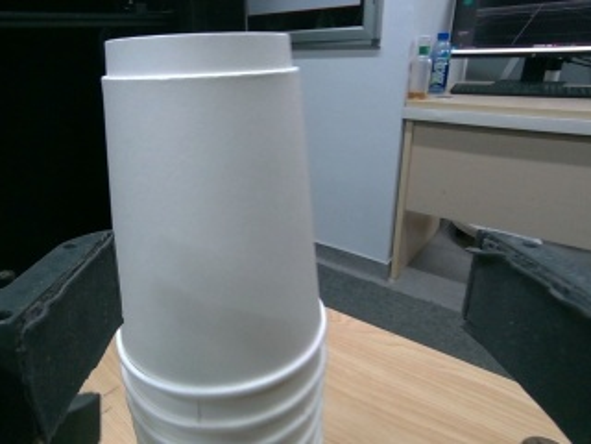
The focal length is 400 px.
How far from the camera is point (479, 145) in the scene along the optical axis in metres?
1.375

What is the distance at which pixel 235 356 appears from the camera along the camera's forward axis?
133mm

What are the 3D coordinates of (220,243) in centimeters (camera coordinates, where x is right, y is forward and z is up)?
(-2.4, 12.4, -0.7)

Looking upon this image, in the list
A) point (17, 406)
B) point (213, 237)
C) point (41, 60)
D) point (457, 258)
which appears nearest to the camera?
point (17, 406)

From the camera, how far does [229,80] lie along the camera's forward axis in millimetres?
112

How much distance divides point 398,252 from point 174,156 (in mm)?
1647

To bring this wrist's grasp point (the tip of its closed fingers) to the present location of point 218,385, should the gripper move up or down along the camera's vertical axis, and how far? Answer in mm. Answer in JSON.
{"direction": "down", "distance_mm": 49}

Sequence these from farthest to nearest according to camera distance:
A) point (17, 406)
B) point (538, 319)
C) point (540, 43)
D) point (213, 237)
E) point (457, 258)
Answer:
1. point (457, 258)
2. point (540, 43)
3. point (213, 237)
4. point (538, 319)
5. point (17, 406)

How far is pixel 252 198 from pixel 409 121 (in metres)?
1.437

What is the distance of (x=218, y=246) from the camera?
0.406 feet

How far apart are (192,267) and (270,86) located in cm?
6.0

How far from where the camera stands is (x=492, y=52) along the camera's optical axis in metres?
1.625

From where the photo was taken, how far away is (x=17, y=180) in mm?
1159

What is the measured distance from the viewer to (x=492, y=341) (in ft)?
0.300

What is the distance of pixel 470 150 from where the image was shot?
4.590ft

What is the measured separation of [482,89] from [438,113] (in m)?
0.298

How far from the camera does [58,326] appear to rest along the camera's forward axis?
0.064 m

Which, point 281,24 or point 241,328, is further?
point 281,24

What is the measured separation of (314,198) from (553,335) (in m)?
1.730

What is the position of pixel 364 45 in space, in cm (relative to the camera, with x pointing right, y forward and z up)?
(23.9, 143.1, 61.8)

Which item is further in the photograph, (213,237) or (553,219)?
(553,219)

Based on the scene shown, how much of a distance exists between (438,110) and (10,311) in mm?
1475

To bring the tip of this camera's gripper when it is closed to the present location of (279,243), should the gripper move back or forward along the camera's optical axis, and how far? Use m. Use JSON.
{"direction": "forward", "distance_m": 0.020}

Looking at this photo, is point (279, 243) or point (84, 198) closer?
point (279, 243)

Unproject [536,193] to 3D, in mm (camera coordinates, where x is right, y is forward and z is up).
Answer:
(754, 1336, 90)

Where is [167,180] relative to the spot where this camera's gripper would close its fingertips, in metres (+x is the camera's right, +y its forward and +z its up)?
(-0.037, 0.006, 0.019)

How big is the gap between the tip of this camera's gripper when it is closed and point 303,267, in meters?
0.034
